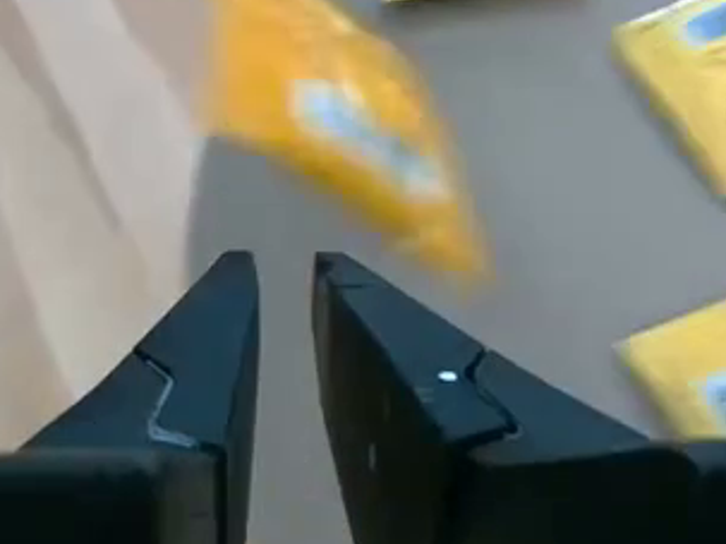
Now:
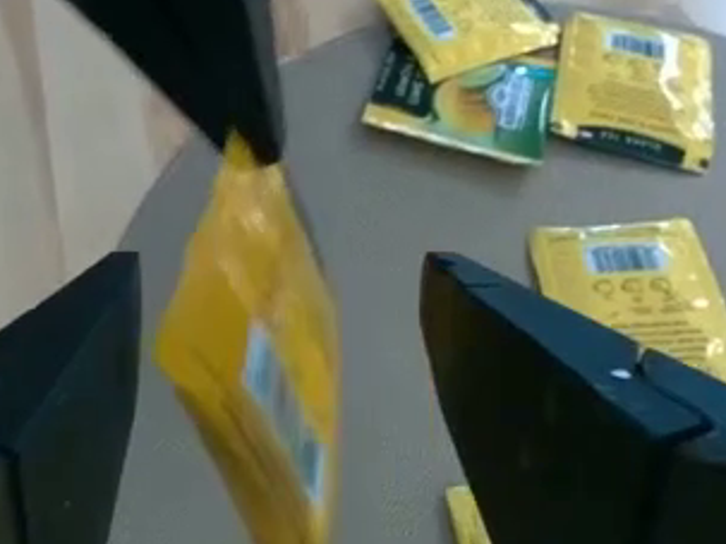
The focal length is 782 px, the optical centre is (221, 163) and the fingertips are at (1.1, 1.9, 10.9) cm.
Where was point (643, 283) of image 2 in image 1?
out of view
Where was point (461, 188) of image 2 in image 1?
[518, 21]
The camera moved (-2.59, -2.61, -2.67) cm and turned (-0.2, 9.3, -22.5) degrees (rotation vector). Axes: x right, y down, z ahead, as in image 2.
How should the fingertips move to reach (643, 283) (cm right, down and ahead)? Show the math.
Same point in image 1: out of view, so can't triangulate
Depth ≈ 29.0 cm
Right of the camera ≈ 15.8 cm
Down from the camera ≈ 4.5 cm
From the fingertips = (right, down, depth) − fingertips = (15.8, 4.5, 29.0) − (1.1, 1.9, 10.9) = (14.7, 2.6, 18.1) cm
Between the fingers? no
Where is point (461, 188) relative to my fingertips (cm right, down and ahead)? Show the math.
Same point in image 1: (518, 21)
Lens distortion: small
With the camera's turn undone = (518, 21) rotated by (0.2, -9.3, 22.5) degrees = (413, 120)
Parallax in y = 120 − 188 = -68 px
Pixels from centre = 120 − 163 = -43 px
Depth = (focal length × move down − pixels from centre × move ahead) / parallax = (782 × (-2.61) − (-43) × (-2.67)) / (-68) = (-2041.02 − 114.81) / (-68) = -2155.83 / (-68) = 31.7 cm
Right of the camera = (x − centre x) × depth / focal length = (461 − 221) × 31.7 / 782 = 9.7 cm
Down from the camera = (y − centre y) × depth / focal length = (188 − 163) × 31.7 / 782 = 1.0 cm
From the fingertips = (right, down, depth) − fingertips = (9.7, 1.0, 31.7) − (1.1, 1.9, 10.9) = (8.6, -0.9, 20.8) cm
Between the fingers? no
